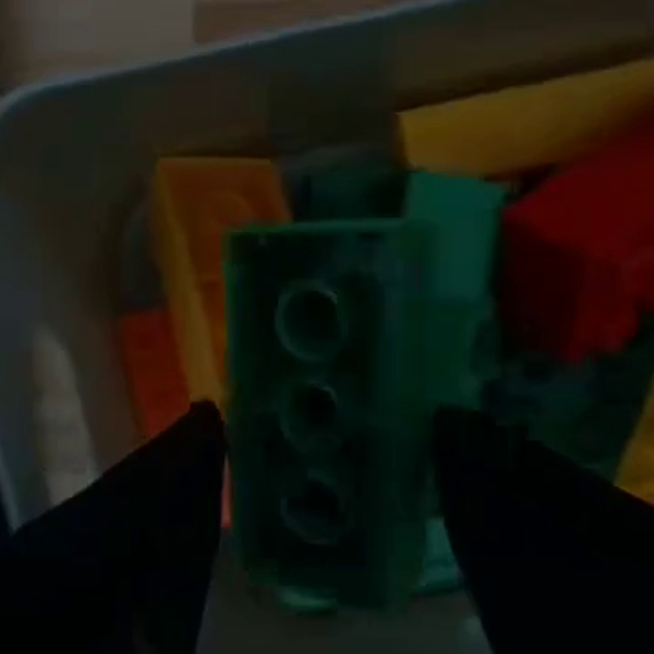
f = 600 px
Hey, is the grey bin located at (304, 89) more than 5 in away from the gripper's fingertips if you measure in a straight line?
nope
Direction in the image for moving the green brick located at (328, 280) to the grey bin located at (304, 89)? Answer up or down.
up
